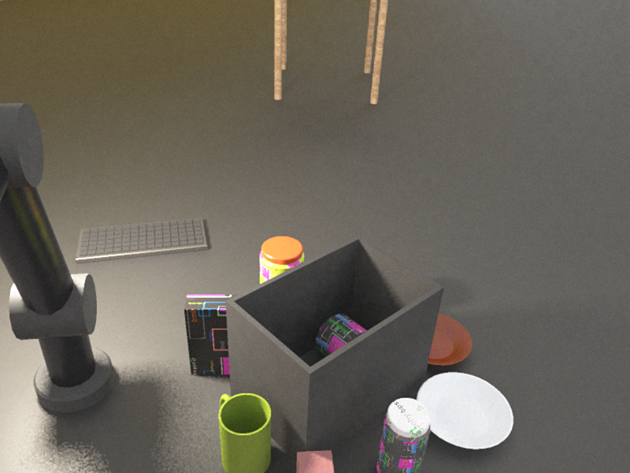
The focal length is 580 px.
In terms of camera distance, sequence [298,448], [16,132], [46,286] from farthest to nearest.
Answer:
[298,448] > [46,286] > [16,132]

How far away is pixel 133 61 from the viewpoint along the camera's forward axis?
2.58 metres

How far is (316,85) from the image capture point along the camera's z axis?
7.962ft

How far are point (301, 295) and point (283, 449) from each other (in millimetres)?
259

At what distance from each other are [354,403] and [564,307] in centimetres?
61.1

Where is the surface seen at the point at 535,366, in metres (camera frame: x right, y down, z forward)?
(0.431, 0.253, 1.125)

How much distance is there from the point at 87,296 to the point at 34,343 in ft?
0.94

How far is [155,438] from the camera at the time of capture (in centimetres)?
95.1

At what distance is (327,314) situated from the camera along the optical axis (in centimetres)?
111.3

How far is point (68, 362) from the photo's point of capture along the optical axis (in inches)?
37.75

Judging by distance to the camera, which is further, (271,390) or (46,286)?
(271,390)

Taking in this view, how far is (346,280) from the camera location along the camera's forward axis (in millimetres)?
1106

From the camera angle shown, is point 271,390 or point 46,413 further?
point 46,413

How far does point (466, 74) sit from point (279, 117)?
40.04 inches

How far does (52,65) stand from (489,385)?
2294 millimetres

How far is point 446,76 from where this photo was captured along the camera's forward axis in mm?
2598

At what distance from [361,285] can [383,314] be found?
70 mm

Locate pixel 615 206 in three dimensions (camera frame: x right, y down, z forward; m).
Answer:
(0.868, -0.085, 1.667)

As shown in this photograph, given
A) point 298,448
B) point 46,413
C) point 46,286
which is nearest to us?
point 46,286

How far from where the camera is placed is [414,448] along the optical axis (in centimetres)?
83.3

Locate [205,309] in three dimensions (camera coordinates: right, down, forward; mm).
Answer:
(-186, 124, 983)

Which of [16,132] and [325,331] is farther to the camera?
[325,331]

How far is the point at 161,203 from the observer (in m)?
1.57
